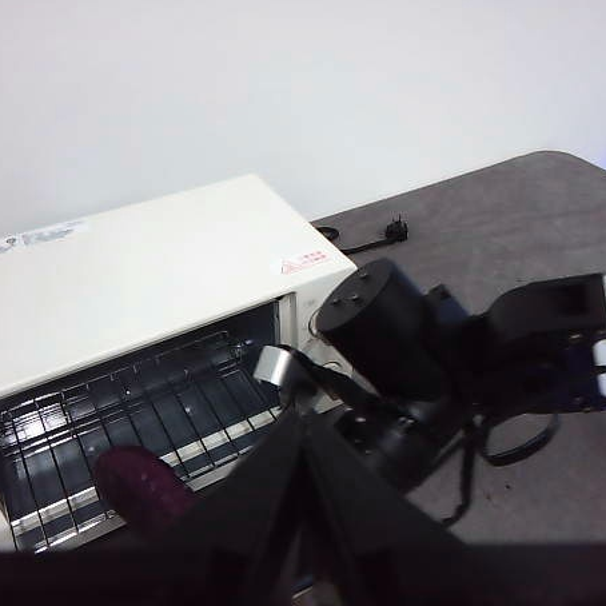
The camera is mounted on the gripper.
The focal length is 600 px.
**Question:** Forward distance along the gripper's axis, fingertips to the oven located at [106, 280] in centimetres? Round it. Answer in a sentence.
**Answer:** Looking down the gripper's axis, the fingertips are behind the oven located at [106, 280] by 39 cm.

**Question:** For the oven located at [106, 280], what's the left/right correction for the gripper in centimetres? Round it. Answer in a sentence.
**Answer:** With respect to the gripper tips, the lateral displacement of the oven located at [106, 280] is 17 cm to the left.

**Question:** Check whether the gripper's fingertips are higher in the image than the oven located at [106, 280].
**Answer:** No.

